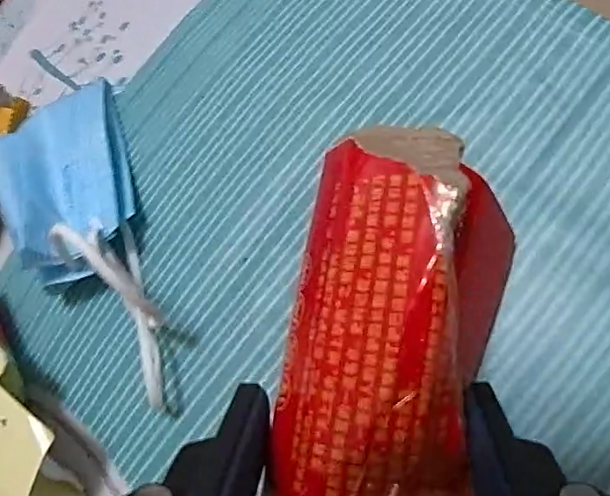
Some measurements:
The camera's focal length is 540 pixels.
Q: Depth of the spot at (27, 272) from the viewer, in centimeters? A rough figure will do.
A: The distance between the lens and the spot at (27, 272) is 21 cm.
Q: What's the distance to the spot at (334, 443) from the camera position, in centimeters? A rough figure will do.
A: The camera sees the spot at (334, 443) at a depth of 9 cm.
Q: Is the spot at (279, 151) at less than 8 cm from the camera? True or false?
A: false
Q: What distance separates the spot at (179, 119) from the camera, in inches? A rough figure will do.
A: Seen from the camera, the spot at (179, 119) lies at a depth of 8 in.
